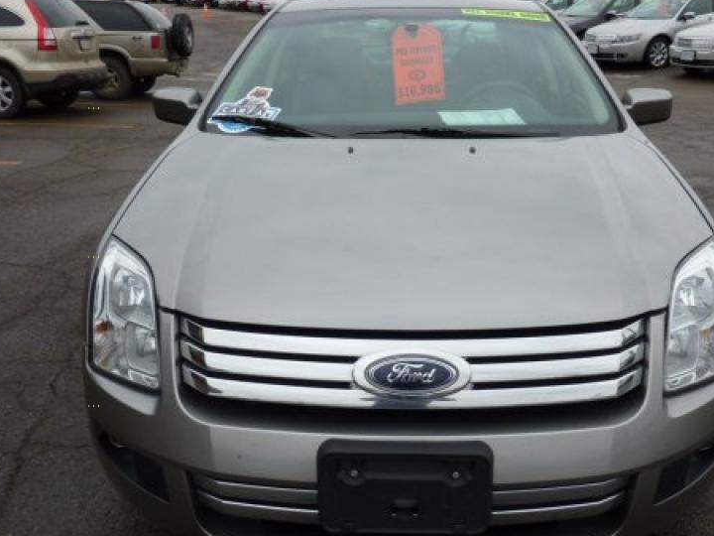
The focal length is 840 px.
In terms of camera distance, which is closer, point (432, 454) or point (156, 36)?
point (432, 454)

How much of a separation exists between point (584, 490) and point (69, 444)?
2.02m

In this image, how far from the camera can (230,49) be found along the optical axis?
22234 mm

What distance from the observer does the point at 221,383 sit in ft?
6.51

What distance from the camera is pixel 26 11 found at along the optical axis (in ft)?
35.5

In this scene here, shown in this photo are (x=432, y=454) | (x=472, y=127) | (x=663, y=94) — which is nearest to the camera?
(x=432, y=454)

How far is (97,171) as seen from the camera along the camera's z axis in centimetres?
815

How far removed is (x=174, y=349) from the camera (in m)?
2.05

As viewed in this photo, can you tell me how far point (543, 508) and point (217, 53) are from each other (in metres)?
20.4

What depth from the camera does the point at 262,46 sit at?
3.66 metres

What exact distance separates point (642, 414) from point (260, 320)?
927mm

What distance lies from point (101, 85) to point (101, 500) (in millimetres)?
9913

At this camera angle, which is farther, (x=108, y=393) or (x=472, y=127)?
(x=472, y=127)

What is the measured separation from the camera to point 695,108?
1173cm

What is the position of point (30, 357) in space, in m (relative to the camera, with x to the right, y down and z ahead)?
(-1.50, 0.41, 3.92)

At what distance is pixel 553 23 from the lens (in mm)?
3825

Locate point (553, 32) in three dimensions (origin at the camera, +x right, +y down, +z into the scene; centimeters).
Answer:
(88, -105, 372)

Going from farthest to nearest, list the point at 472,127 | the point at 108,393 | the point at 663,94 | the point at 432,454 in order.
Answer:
the point at 663,94 > the point at 472,127 > the point at 108,393 > the point at 432,454

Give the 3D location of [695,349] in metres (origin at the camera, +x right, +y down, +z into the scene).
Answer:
(0.86, 0.21, 2.08)

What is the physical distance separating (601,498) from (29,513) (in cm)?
183

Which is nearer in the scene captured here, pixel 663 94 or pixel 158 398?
pixel 158 398

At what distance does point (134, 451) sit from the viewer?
6.88 ft

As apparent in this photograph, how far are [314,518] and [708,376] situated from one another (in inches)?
41.4
